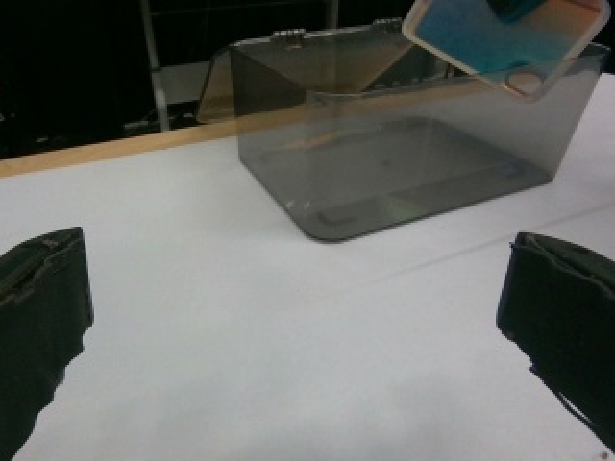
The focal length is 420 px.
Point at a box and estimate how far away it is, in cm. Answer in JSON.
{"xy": [383, 141], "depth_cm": 24.2}
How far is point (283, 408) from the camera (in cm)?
18.0
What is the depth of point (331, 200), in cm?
25.7
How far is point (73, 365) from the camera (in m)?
0.20
